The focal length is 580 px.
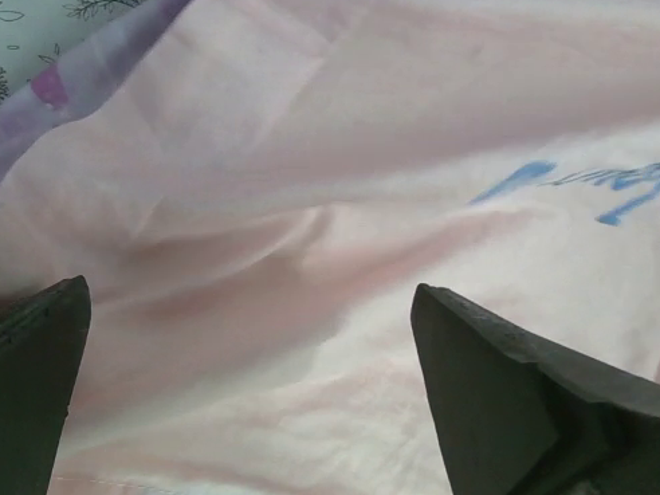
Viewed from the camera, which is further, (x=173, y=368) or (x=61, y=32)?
(x=61, y=32)

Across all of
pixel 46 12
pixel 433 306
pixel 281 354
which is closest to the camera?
pixel 433 306

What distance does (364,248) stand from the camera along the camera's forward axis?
0.21 meters

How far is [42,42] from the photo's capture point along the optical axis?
24.2 centimetres

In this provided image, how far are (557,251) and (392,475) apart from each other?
0.12 meters

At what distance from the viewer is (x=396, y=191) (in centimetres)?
20.8

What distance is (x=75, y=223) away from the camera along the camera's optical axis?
0.527 feet

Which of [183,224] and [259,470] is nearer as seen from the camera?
[183,224]

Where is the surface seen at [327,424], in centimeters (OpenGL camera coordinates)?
(-0.2, -6.6, -22.0)

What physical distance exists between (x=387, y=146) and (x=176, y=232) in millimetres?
83

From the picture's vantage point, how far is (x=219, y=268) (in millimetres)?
182

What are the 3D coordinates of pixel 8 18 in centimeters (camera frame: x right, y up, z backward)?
(-14.2, 10.1, -23.5)

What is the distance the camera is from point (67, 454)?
16.9 cm

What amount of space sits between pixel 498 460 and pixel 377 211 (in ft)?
0.38

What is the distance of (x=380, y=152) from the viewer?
208mm

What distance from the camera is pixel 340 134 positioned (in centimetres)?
20.4

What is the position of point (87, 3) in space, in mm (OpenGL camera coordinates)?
(-112, 114, -252)

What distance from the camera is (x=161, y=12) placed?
184 mm

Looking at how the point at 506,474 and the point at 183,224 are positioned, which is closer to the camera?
the point at 506,474

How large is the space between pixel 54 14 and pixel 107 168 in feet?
0.42

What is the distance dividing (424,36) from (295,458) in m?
0.16

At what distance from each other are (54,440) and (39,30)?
198 mm

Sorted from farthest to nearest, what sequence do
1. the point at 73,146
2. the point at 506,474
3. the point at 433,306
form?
the point at 73,146 > the point at 433,306 > the point at 506,474
